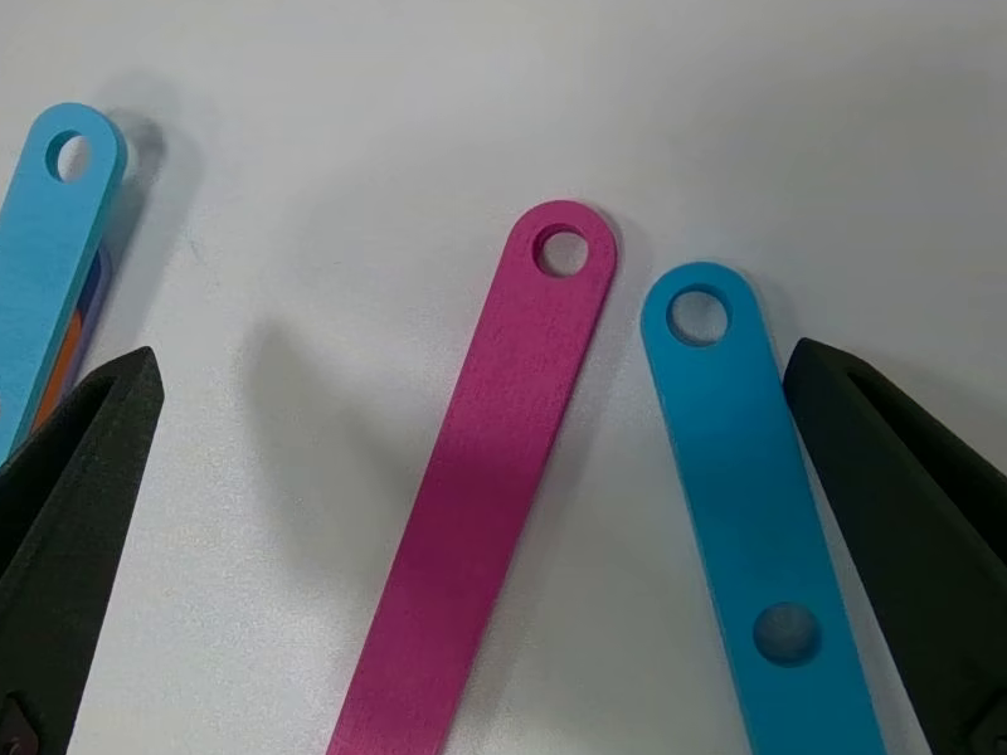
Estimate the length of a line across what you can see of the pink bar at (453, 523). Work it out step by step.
Real size: about 1.8 cm
Opposite edges: (413, 509), (516, 546)
Size in the image = sqrt((516 - 413)^2 + (546 - 509)^2) = 109 px
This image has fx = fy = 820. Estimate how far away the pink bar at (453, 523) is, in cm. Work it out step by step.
Depth = focal length * real size / size in the image = 820 * 1.8 / 109 = 13.5 cm
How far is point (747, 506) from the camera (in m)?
0.126
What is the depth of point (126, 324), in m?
0.160
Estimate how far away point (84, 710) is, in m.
0.158
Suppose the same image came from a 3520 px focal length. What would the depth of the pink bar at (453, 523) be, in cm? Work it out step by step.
Depth = focal length * real size / size in the image = 3520 * 1.8 / 109 = 58.1 cm
